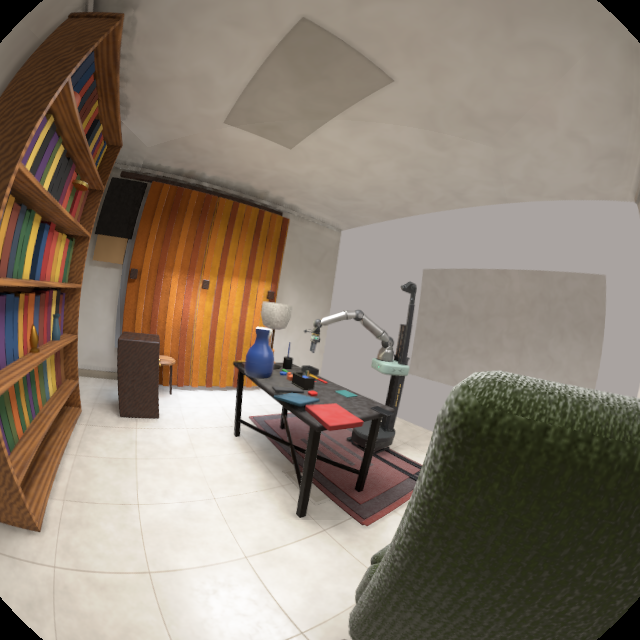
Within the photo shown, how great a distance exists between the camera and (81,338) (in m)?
2.275

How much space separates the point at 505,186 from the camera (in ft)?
6.419

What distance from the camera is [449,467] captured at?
0.264 meters

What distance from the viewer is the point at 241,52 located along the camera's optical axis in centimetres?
95.9

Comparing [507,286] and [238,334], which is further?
[507,286]

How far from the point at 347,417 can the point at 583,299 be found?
557.5cm

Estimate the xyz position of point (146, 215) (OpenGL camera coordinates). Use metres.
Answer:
(-2.121, 1.278, -2.435)

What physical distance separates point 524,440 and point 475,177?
9.208 ft

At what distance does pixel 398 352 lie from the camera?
2.255 m

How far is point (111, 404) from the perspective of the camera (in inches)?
76.78

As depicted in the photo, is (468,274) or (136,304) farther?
(468,274)

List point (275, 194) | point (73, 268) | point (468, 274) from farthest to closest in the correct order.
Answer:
point (468, 274) → point (275, 194) → point (73, 268)

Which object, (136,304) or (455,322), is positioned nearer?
(136,304)

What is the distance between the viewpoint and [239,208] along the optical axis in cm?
315.8

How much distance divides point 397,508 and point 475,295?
17.583ft

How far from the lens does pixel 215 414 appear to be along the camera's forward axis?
2498 millimetres

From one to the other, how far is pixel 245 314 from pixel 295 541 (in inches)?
111.25

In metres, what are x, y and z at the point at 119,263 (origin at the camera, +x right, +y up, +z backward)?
(-2.525, 0.711, -2.465)

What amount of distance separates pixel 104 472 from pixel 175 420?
3.507 ft

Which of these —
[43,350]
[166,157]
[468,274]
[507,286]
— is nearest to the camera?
[43,350]

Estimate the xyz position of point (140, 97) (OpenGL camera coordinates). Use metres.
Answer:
(-1.560, 1.933, -1.201)

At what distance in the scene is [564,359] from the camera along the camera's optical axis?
341.5 centimetres

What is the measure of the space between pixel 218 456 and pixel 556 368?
5.906 metres
